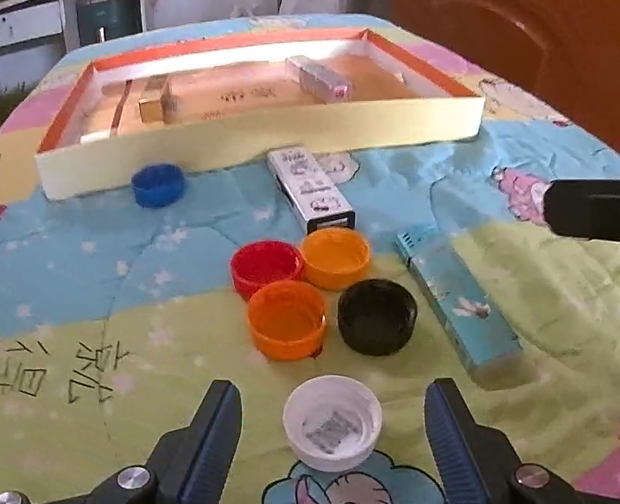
Question: pixel (x=312, y=354) vs pixel (x=310, y=212), which is further away
Answer: Pixel (x=310, y=212)

Question: depth of pixel (x=24, y=28)
Roughly is fine.
Answer: 132 cm

Question: Estimate the true distance between pixel (x=111, y=396) and pixel (x=312, y=354). Roughly is fine.
Answer: 8 cm

Question: So how far away from us is pixel (x=111, y=396) in this picture? Roughly is fine.
Answer: 15 cm

